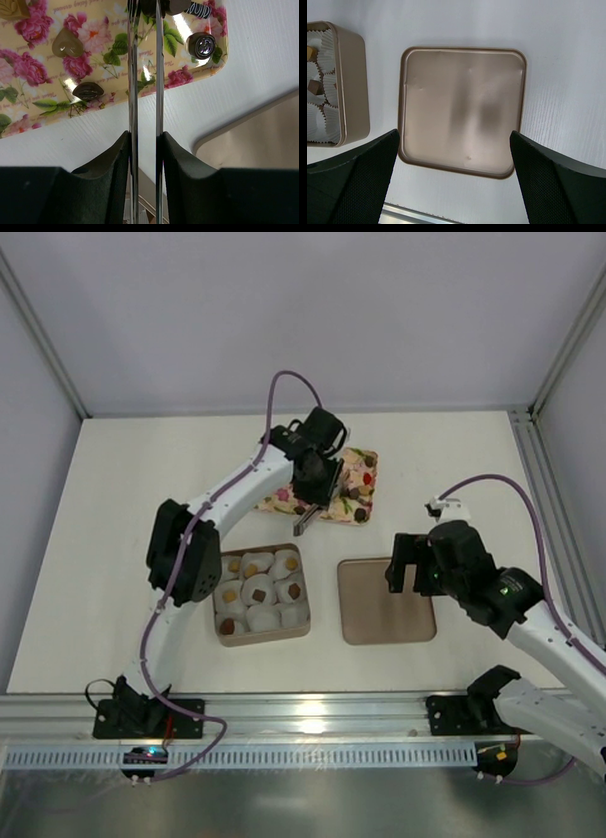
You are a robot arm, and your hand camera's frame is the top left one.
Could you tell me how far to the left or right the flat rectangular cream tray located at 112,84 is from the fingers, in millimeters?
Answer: Left by 37mm.
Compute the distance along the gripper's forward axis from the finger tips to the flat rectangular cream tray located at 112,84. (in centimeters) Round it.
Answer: About 7cm.
